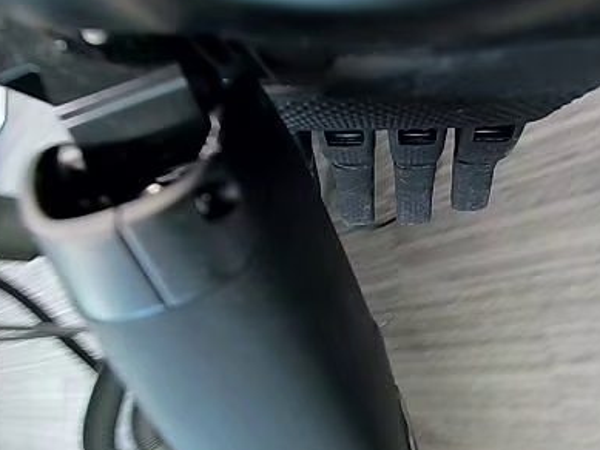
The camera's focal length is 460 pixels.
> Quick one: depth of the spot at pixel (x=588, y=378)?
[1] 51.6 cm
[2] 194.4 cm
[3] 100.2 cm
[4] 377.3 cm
1
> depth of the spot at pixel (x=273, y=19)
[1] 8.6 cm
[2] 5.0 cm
2
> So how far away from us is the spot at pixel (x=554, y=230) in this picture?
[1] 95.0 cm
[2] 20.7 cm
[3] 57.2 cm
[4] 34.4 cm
3
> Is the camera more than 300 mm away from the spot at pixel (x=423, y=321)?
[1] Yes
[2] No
1
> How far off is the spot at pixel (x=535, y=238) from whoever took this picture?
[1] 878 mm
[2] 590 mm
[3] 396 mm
2
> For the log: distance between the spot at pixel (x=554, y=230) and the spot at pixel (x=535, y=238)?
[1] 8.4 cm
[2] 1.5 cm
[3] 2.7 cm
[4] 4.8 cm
3
